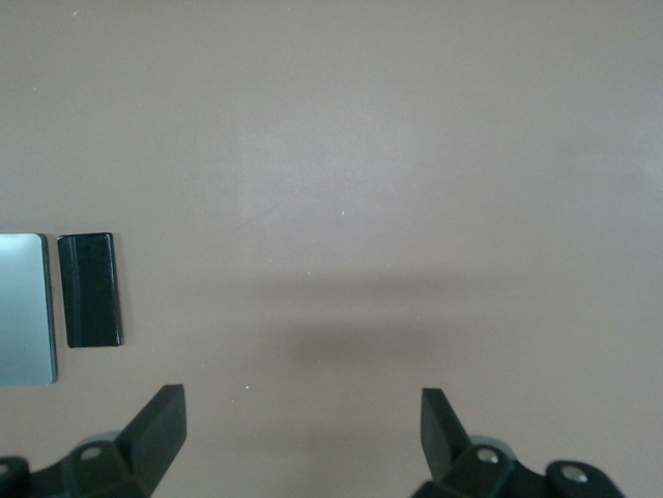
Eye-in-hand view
How long is the phone @ (89, 288)? Roughly is fine. Use a full sentence.
The object referred to as the phone @ (89, 288) is roughly 16 centimeters long.
Check whether the width of the phone @ (89, 288) is under 3.2 centimeters.
no
